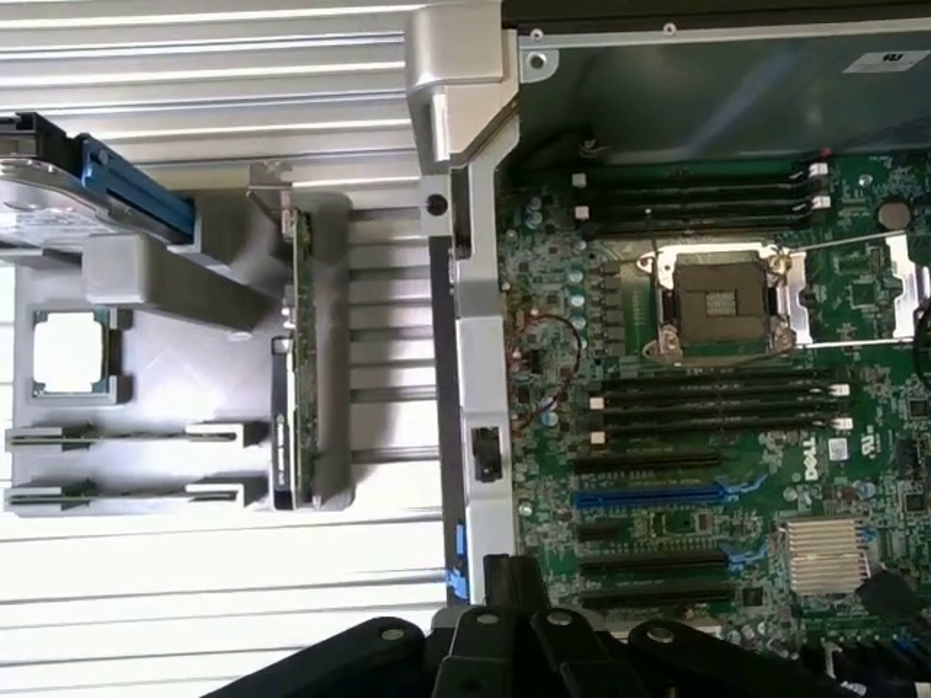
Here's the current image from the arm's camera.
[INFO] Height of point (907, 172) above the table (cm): 1.9
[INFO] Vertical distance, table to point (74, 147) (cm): 14.1
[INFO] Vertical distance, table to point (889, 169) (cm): 1.9
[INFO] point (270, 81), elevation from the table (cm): 0.0
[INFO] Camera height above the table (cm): 37.7
